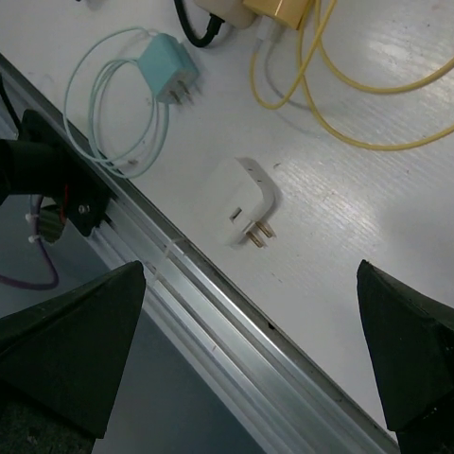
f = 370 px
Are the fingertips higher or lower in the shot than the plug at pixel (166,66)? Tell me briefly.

In the shot, the fingertips appear lower than the plug at pixel (166,66).

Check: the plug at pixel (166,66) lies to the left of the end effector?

yes

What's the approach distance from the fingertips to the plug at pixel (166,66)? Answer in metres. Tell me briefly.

Approx. 0.228 m.

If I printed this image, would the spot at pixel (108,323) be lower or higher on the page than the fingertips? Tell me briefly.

The spot at pixel (108,323) is lower in the image.

